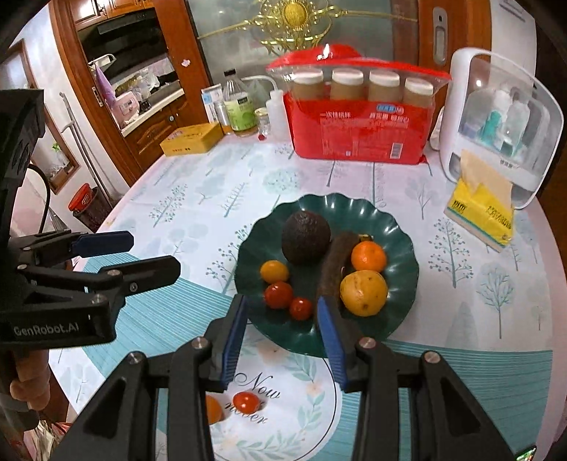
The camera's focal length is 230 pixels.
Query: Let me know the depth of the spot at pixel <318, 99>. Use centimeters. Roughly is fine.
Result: 33 cm.
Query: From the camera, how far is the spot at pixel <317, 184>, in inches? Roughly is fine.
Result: 16 in.
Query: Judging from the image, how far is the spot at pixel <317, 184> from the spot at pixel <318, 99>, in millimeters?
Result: 157 mm.
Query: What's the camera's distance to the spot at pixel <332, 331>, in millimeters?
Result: 87 mm.
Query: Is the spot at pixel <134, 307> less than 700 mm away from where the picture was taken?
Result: Yes.
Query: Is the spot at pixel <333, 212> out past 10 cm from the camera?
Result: Yes.
